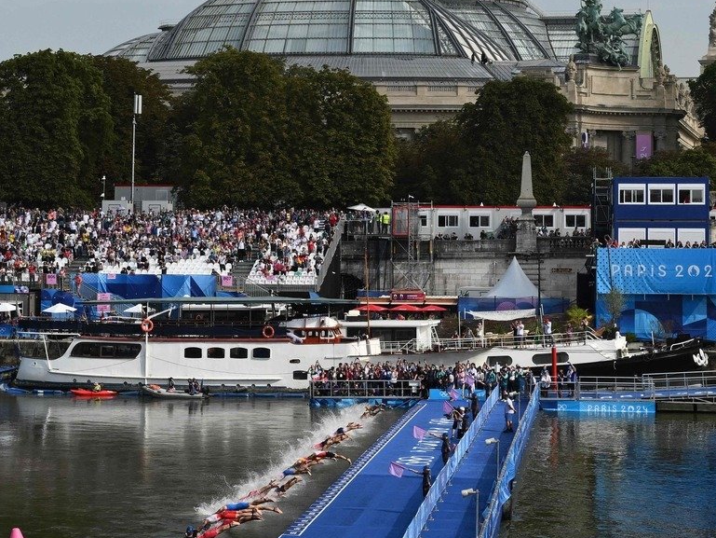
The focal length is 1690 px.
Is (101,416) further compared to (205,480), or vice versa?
(101,416)

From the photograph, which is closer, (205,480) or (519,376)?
(205,480)

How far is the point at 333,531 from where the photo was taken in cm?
4378

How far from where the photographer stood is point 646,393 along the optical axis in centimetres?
7720

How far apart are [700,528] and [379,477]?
9835mm

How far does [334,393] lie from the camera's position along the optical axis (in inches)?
3132

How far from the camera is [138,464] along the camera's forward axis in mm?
59404

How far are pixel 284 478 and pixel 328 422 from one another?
17.5 m

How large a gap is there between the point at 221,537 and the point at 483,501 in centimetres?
757

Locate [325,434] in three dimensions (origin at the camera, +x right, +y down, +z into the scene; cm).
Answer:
(-130, 660, 6752)

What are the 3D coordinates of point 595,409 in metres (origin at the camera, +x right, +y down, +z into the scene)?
(10.55, 6.26, 75.96)

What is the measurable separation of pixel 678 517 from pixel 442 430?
15.4m

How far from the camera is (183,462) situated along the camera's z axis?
59821 mm

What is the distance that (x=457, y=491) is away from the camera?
4935cm

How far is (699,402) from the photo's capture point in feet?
248

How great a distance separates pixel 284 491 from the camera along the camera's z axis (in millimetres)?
53024

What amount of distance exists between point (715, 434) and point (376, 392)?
16.9 meters

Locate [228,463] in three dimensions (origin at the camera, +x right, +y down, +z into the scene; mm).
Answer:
(-4575, 6883, 59769)

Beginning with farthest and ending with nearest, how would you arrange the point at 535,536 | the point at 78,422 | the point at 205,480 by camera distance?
the point at 78,422 → the point at 205,480 → the point at 535,536

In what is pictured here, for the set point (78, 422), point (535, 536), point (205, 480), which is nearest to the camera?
point (535, 536)

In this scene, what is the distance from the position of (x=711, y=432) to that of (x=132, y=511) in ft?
94.5

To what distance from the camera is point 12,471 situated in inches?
2278

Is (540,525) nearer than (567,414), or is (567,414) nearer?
(540,525)
